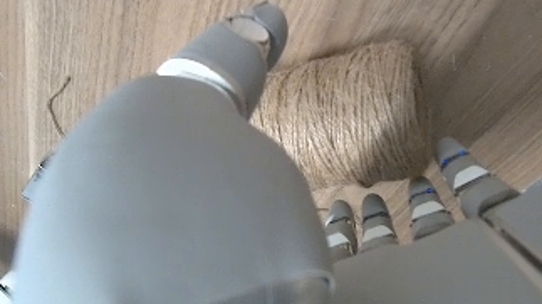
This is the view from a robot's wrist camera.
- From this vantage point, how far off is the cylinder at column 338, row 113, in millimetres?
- 186 millimetres.
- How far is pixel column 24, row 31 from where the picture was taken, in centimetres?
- 30.4 centimetres.
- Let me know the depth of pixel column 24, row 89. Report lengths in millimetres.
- 343 millimetres.
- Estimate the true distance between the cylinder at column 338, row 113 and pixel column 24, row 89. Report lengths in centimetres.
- 28.5 centimetres.
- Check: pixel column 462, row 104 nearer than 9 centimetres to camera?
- No.
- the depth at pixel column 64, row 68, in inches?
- 12.3 inches.
